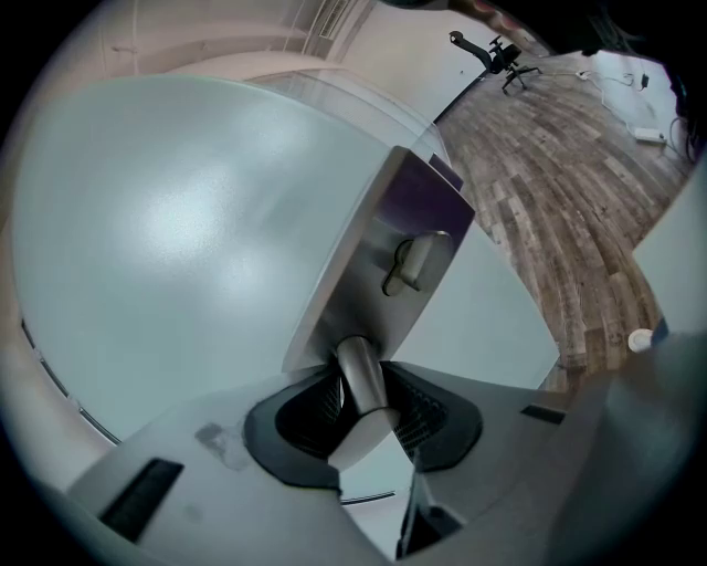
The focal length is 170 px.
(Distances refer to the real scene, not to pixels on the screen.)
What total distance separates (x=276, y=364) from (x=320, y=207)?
2.017 feet

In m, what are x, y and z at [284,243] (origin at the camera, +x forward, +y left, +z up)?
(0.553, 0.252, 0.134)

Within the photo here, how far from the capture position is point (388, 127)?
1.284 m

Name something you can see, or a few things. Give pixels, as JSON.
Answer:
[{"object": "office chair", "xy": [503, 53]}, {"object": "round lever", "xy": [359, 371]}, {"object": "steel plate", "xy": [380, 265]}]

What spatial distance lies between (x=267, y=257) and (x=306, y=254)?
13.4 centimetres

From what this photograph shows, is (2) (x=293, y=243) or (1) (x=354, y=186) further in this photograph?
(1) (x=354, y=186)

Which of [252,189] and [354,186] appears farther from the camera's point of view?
[354,186]

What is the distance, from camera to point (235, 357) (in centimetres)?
39.5

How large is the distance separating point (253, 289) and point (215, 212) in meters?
0.319

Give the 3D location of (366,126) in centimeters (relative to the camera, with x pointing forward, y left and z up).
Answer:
(109.4, -8.4, 129.8)

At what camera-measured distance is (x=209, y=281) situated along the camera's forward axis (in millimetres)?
415

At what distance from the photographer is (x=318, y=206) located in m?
0.664

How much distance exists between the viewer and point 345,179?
78.5 cm

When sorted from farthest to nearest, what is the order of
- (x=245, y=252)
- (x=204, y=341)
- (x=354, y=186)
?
1. (x=354, y=186)
2. (x=245, y=252)
3. (x=204, y=341)

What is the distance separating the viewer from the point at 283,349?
463 millimetres

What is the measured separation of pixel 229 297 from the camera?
43.3 cm

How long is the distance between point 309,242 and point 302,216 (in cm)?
12.3

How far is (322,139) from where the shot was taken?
2.651 feet
